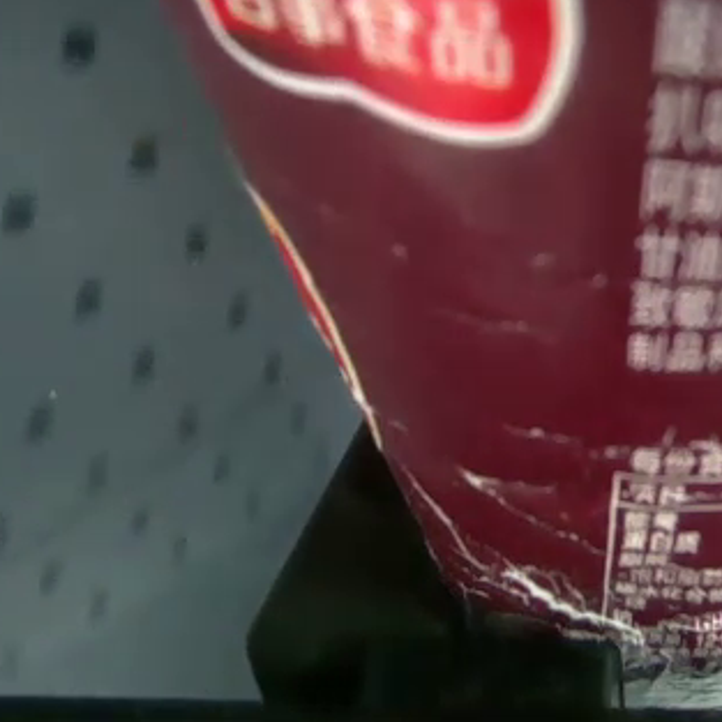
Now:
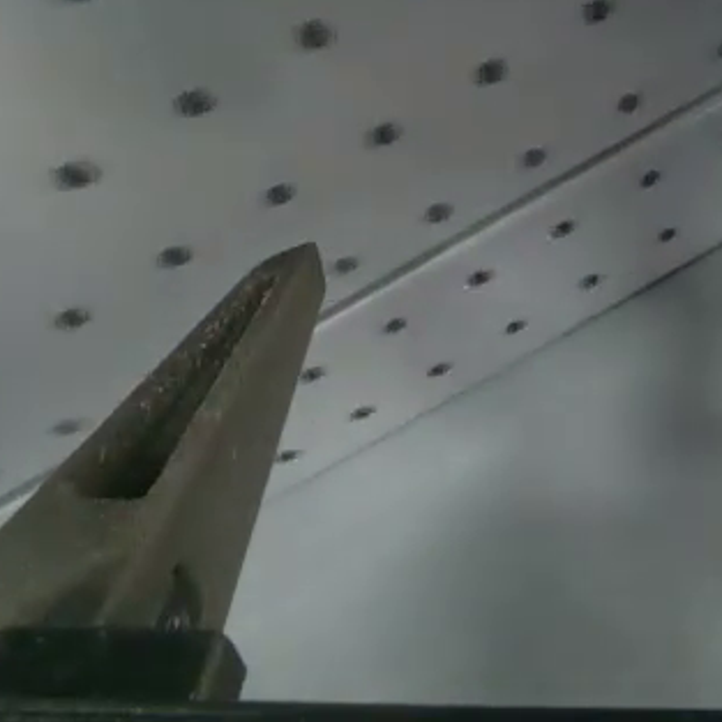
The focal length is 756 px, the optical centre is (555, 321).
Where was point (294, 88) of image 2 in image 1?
[67, 337]
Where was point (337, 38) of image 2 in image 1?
[112, 297]
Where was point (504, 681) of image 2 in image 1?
out of view
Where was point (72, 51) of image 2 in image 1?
out of view
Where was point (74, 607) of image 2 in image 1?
on the gripper
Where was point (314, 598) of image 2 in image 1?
out of view
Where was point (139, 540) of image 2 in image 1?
on the gripper
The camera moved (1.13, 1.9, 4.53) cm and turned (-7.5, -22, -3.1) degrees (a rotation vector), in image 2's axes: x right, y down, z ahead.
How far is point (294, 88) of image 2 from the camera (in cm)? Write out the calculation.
In image 1: (67, 337)
Lens distortion: small
Corrected for the turn = (67, 337) rotated by (7.5, 22, 3.1) degrees = (411, 226)
Parallax in y = 226 − 88 = 138 px
Pixels from centre = 226 − 321 = -95 px
Depth = (focal length × move down − pixels from centre × move ahead) ÷ parallax = (756 × 1.9 − (-95) × 4.53) ÷ 138 = (1436.4 − (-430.35)) ÷ 138 = 1866.75 ÷ 138 = 13.5 cm
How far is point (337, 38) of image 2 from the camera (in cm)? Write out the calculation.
In image 1: (112, 297)
Lens distortion: small
Corrected for the turn = (112, 297) rotated by (7.5, 22, 3.1) degrees = (445, 191)
Parallax in y = 191 − 38 = 153 px
Pixels from centre = 191 − 321 = -130 px
Depth = (focal length × move down − pixels from centre × move ahead) ÷ parallax = (756 × 1.9 − (-130) × 4.53) ÷ 153 = (1436.4 − (-588.9)) ÷ 153 = 2025.3 ÷ 153 = 13.2 cm
